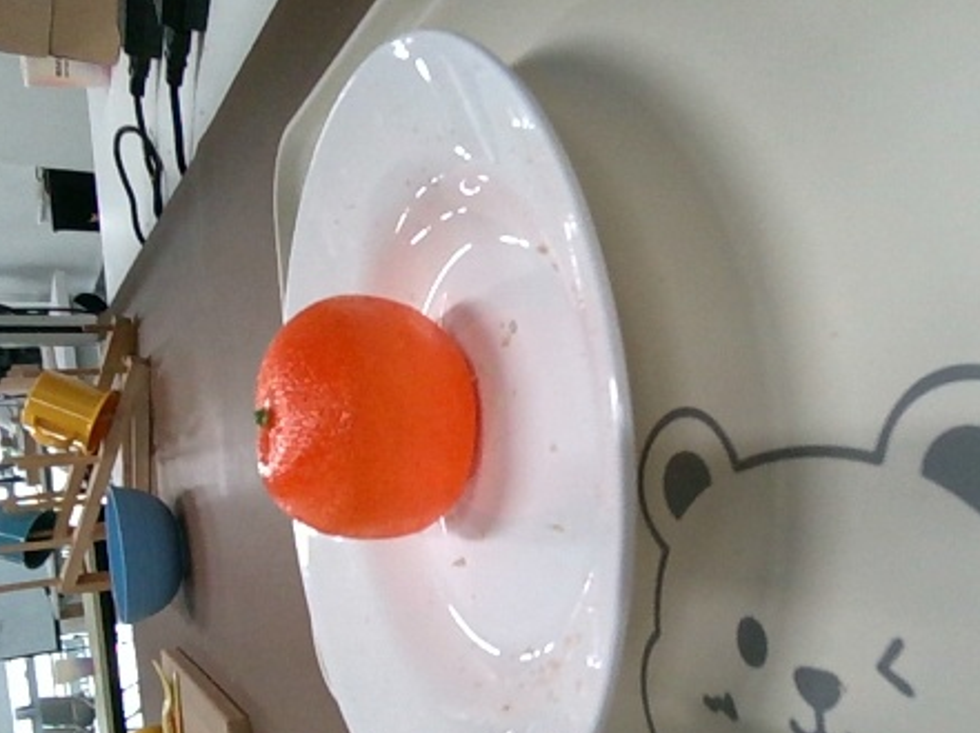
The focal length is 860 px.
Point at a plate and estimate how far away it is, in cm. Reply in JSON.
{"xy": [467, 636], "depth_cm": 28.1}
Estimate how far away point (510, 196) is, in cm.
22.4
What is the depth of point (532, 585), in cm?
24.9
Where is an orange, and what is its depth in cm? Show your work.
Pixel: (367, 400)
Endpoints: (366, 296), (366, 536)
Size in the image = 536 − 296 = 240 px
Real size ≈ 6.9 cm
Depth = focal length × real size / size in the image = 860 × 6.9 / 240 = 24.7 cm
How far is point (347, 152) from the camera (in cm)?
26.5
